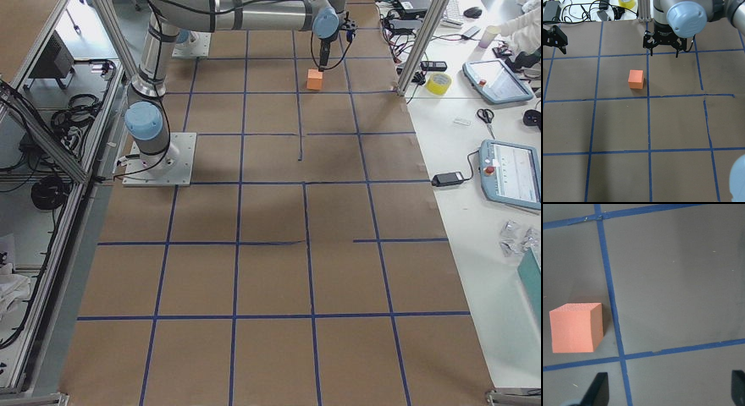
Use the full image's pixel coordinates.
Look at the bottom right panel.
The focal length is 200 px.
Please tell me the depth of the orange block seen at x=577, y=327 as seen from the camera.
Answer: I'd estimate 11 inches.
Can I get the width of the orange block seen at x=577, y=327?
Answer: Around 3 inches, I'd say.
